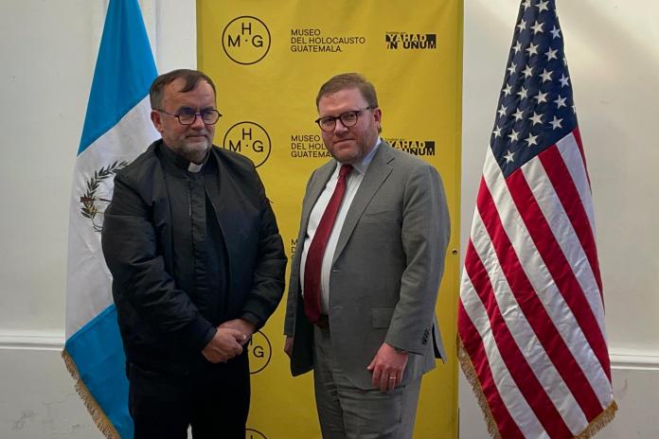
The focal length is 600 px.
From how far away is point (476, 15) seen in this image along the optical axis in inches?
112

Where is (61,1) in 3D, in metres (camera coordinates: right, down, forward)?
(-1.40, -1.14, 3.13)

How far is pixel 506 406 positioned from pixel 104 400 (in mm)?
1622

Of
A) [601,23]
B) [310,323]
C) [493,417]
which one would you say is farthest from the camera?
[601,23]

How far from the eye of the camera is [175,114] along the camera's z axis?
5.98 feet

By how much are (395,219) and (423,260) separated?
15 centimetres

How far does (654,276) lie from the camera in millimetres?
2795

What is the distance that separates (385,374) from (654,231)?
5.76 ft

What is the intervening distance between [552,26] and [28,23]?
2592 millimetres

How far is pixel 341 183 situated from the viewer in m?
1.91

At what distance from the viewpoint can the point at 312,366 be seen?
200 cm

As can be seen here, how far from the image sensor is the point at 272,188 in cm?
287

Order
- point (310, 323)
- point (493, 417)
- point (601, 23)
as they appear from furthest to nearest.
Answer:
1. point (601, 23)
2. point (493, 417)
3. point (310, 323)

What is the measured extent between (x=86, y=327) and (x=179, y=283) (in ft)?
3.10

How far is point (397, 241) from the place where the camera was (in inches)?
69.9

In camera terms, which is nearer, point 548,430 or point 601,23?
point 548,430

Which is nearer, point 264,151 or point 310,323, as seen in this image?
point 310,323

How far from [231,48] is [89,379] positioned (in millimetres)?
1592

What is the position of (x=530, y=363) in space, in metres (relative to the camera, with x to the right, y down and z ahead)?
(0.77, 0.55, 2.30)

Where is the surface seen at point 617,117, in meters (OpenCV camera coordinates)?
(1.33, -0.47, 2.78)

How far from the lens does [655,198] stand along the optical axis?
2.78 meters

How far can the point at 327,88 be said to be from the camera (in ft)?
6.13

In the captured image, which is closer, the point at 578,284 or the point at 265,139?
the point at 578,284
